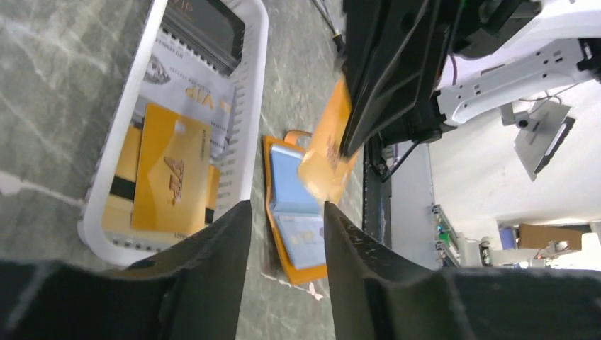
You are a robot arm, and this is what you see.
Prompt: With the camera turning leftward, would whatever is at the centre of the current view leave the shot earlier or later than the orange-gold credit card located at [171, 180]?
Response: earlier

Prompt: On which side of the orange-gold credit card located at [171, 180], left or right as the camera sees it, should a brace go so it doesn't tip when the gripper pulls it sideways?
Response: right

